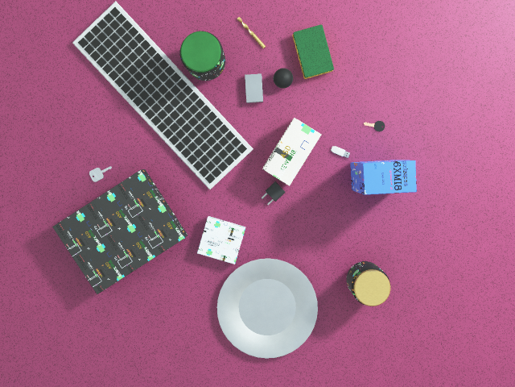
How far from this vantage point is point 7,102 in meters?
1.485

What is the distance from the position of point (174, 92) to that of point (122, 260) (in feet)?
1.231

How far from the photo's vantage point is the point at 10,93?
1.483 m

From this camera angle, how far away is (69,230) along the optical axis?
4.721 feet

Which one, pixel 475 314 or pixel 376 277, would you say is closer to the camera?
pixel 376 277

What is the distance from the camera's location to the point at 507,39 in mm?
1476

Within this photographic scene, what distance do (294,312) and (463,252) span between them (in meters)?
0.396

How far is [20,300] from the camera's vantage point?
59.39 inches

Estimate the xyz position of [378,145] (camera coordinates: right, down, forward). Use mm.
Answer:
(266, -105, 1489)

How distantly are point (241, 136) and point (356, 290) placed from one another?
410mm

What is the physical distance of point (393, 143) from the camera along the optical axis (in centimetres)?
148.9

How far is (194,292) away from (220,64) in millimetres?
503

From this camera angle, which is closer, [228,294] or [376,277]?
[376,277]

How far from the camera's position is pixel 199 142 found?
1.472 m

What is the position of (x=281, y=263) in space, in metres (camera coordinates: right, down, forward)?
(0.052, 0.152, 1.487)

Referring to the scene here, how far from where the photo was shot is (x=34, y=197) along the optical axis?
149.6 centimetres
